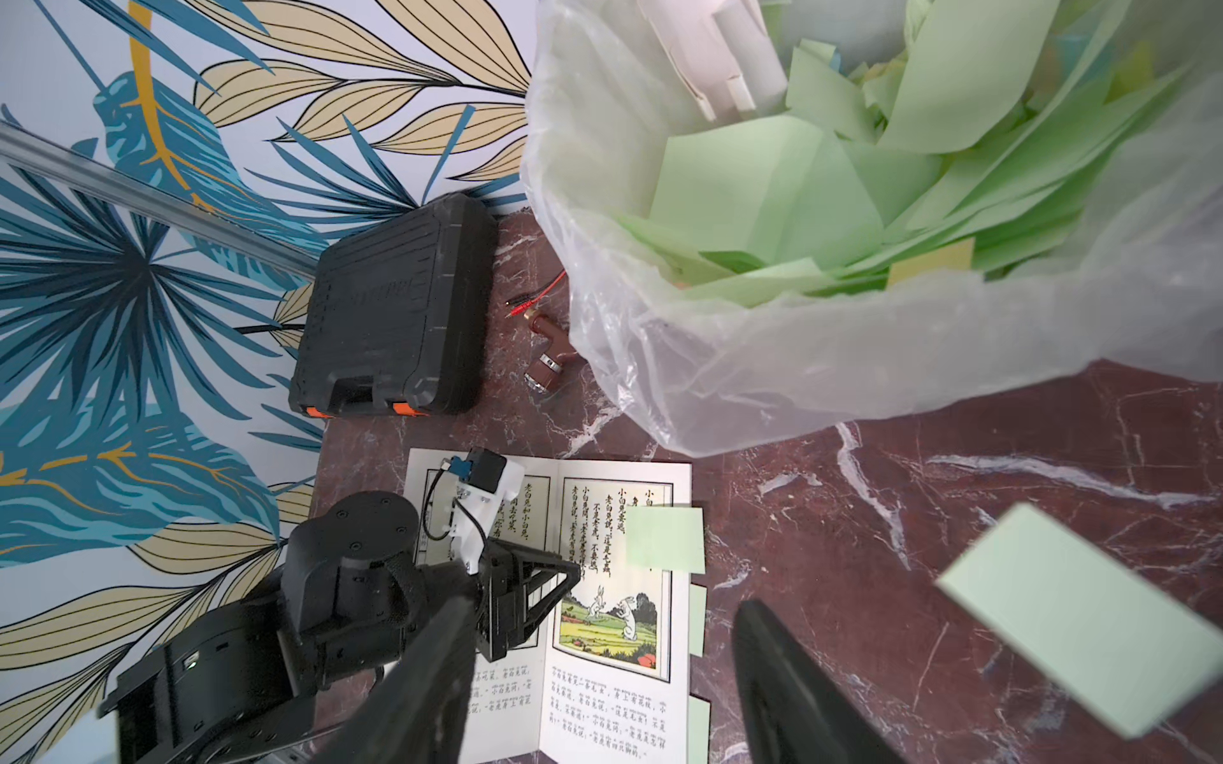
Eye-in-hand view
Operator: Rotate this image 180 degrees: would the green sticky note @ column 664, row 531 then appear higher than the book? Format: JSON
Robot: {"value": "no"}
Operator: If the camera wanted to lean toward the black toolbox @ column 392, row 338, which way would it lean, right or left? Format: JSON
Robot: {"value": "left"}
Operator: The black toolbox @ column 392, row 338 sits toward which compass direction, west or east, if this photo was taken with the camera level and looking south? Format: JSON
Robot: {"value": "east"}
